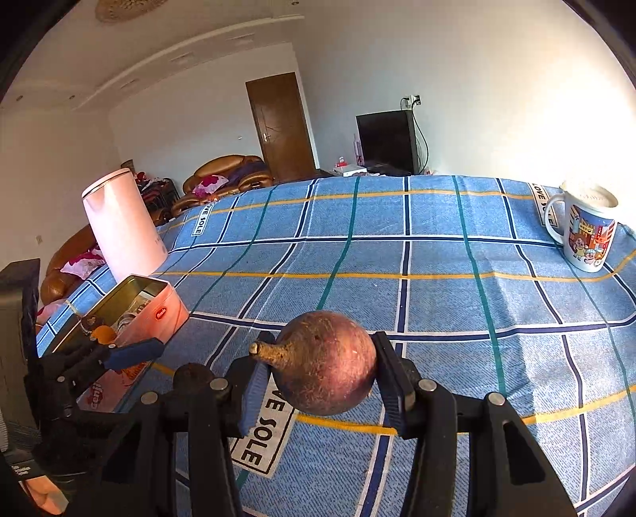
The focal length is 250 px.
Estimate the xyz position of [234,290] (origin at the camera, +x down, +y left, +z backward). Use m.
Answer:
(0.021, 0.105, -0.283)

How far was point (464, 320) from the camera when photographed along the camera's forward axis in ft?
0.59

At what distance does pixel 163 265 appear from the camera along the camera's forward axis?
0.41 metres

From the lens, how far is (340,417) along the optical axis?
140 mm

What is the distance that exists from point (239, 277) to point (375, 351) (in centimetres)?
24.7

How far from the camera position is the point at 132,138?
9.367ft

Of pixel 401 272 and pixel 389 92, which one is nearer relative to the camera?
pixel 401 272

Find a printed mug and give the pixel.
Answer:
(588, 231)

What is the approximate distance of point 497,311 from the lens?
6.82 inches

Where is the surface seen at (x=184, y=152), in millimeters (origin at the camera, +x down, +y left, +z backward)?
(-2114, 2369, -3377)

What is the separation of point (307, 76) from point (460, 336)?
169.30 inches

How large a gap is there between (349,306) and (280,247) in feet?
0.54

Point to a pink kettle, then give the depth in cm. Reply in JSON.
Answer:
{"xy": [123, 227], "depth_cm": 33.5}

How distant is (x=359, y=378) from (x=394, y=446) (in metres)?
0.07

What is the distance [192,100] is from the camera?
297.0cm

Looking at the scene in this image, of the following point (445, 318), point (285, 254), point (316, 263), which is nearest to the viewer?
point (445, 318)

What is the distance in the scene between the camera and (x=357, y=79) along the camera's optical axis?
5.944 ft

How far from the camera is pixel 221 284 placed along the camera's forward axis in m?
0.30

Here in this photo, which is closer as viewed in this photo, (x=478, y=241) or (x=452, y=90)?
(x=478, y=241)

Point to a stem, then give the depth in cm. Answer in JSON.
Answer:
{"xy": [273, 354], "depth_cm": 9.0}
